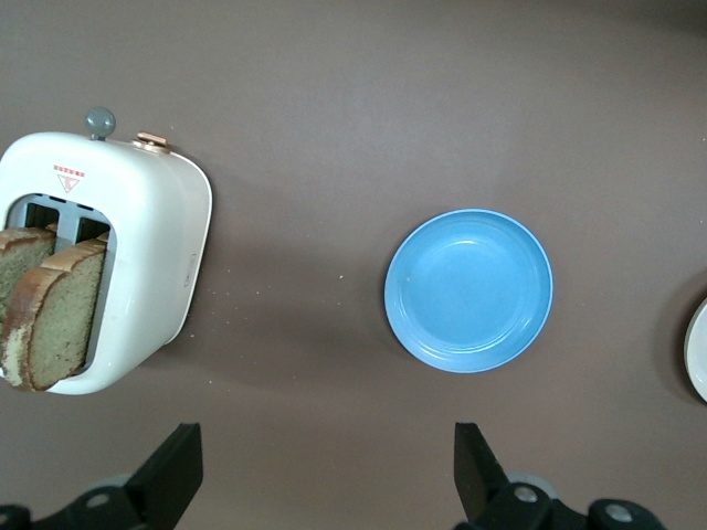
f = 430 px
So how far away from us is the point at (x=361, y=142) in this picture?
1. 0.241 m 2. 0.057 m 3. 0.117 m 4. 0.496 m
4. 0.496 m

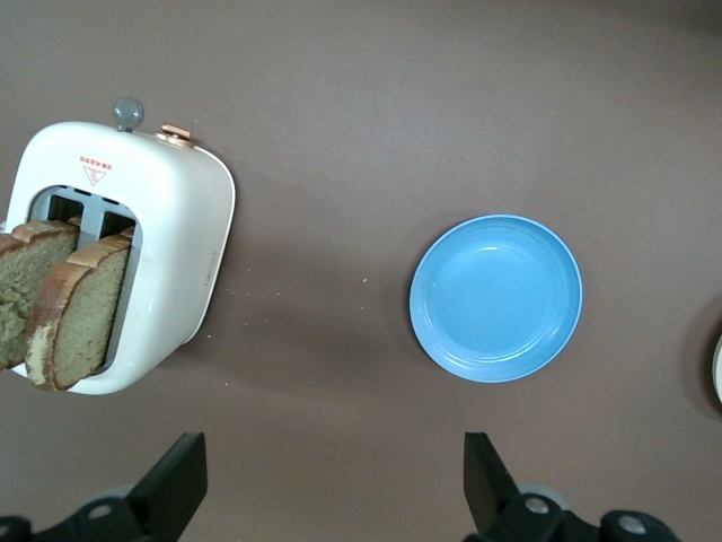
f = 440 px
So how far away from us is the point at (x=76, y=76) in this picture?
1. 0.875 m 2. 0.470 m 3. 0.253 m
2. 0.470 m

